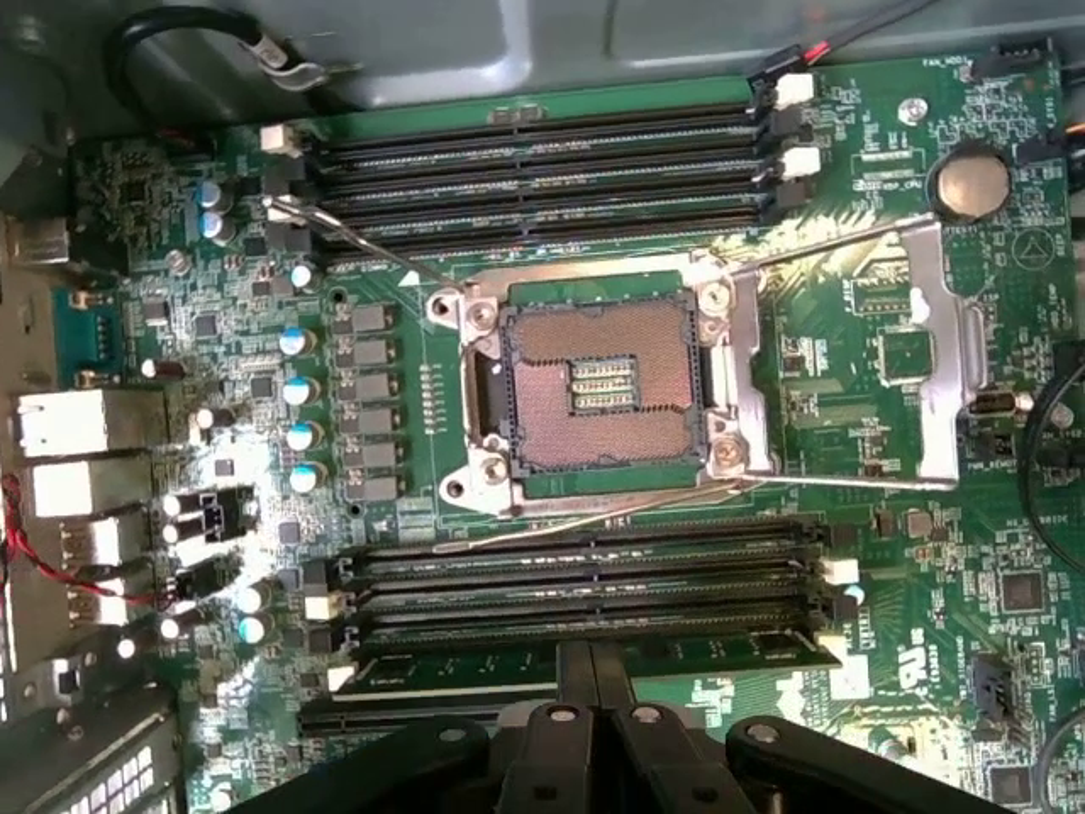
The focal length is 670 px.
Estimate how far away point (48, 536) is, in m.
0.190
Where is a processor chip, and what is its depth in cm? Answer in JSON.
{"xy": [604, 382], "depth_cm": 20.3}
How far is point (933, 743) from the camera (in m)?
0.201
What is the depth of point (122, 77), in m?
0.170
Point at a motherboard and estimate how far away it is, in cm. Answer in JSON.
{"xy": [714, 445], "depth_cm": 19.8}
